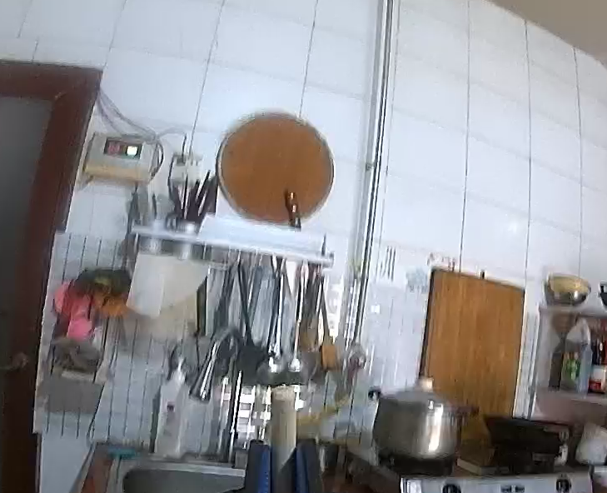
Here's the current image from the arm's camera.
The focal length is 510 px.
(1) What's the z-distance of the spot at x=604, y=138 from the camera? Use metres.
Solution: About 2.21m.
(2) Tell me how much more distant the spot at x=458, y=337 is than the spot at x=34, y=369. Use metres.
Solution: Depth difference is 0.40m.
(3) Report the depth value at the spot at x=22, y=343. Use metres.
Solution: 1.34m or so.
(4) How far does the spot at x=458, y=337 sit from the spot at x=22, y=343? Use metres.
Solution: roughly 1.43m
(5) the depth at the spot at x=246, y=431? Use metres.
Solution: 1.42m, roughly.
